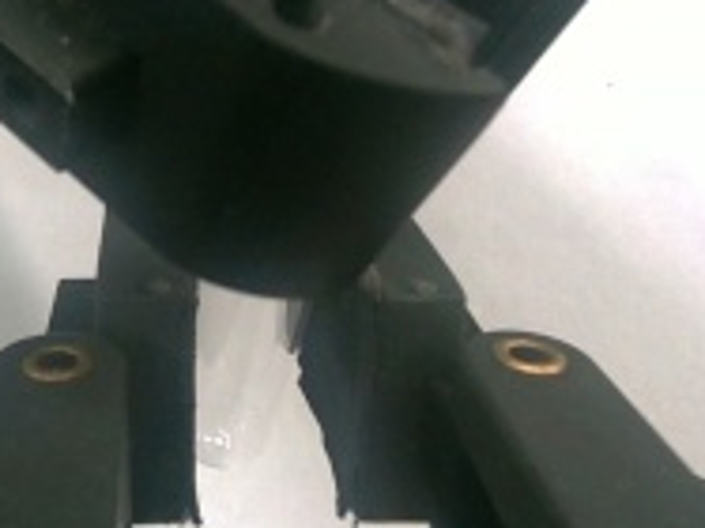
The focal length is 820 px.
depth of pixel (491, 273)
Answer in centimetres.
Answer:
21.3 centimetres
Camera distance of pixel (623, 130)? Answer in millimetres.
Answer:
241 millimetres
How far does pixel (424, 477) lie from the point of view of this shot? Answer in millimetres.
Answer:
100 millimetres
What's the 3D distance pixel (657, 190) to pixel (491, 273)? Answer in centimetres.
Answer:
5.1 centimetres
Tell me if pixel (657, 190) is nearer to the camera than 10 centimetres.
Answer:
no
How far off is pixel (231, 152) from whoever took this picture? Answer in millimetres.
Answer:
48 millimetres
